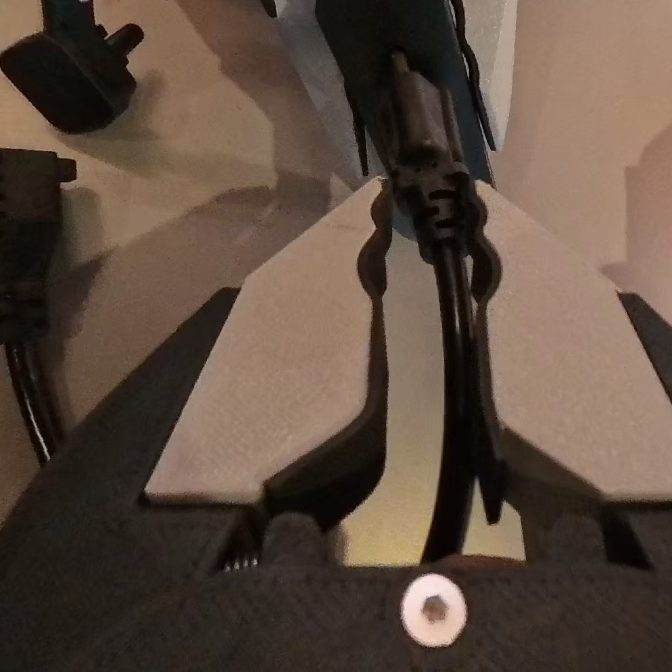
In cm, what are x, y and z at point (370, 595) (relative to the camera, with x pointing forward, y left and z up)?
(5.6, -0.4, -2.3)

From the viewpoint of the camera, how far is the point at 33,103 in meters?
0.203

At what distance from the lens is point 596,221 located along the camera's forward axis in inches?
10.12

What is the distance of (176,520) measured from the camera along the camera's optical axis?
0.070 metres

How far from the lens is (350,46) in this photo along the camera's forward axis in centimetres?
15.3

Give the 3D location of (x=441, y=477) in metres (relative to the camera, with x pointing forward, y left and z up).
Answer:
(0.127, -0.025, -0.030)

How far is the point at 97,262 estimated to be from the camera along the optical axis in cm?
22.0

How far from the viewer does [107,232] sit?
0.727 ft

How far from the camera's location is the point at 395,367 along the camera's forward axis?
9.14 inches

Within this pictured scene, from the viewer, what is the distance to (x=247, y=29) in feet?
0.787

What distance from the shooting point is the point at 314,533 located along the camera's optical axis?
6.5cm
